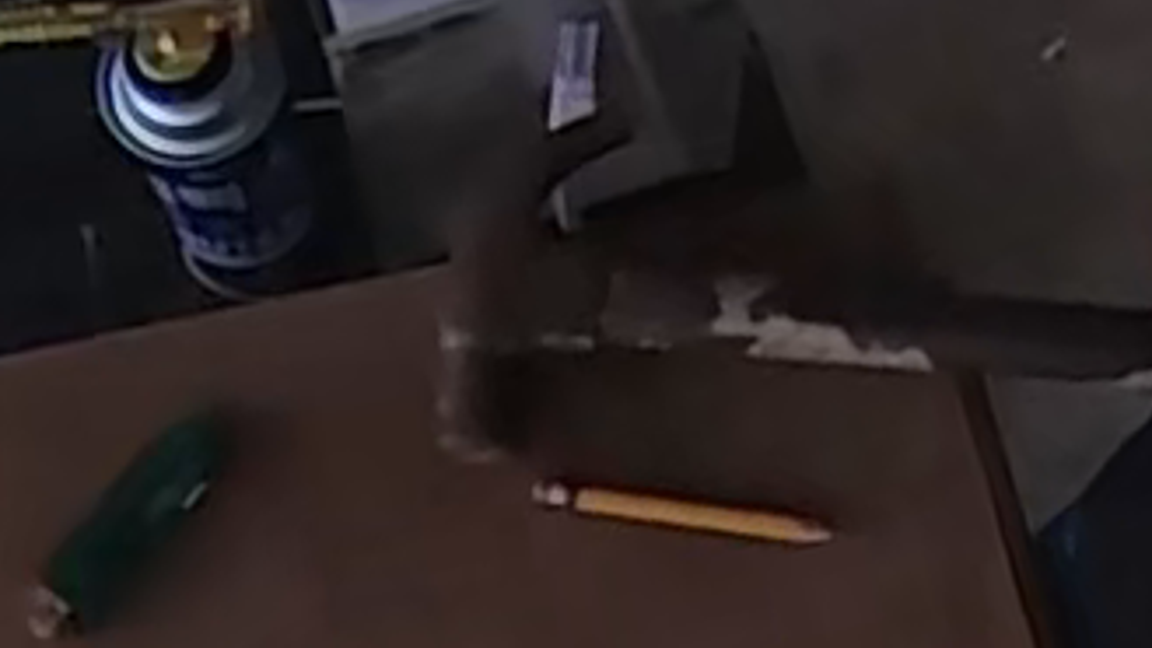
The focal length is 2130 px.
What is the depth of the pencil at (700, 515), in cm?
70.4
